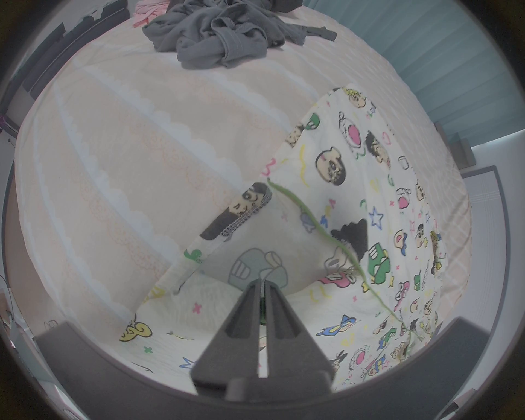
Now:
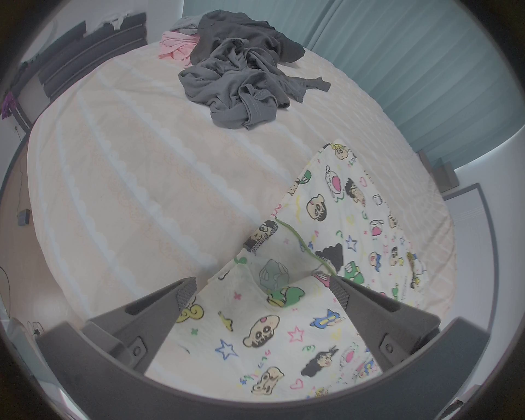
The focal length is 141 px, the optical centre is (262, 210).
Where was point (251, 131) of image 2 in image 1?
[231, 69]
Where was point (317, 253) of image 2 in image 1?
[333, 232]
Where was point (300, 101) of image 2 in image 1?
[300, 44]
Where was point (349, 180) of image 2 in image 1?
[370, 133]
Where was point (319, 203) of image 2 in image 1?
[333, 159]
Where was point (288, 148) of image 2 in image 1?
[285, 87]
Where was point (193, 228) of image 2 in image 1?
[143, 199]
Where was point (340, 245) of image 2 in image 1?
[364, 222]
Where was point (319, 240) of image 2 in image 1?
[336, 213]
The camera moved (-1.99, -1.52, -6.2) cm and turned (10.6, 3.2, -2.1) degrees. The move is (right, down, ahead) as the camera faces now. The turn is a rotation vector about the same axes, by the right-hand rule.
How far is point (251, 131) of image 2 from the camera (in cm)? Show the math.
Same point in image 1: (231, 69)
Lens distortion: too large to triangulate
Depth by eye: about 20.7 cm
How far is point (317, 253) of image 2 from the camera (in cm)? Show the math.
Same point in image 1: (333, 232)
Lens distortion: too large to triangulate
Depth by eye: about 17.9 cm
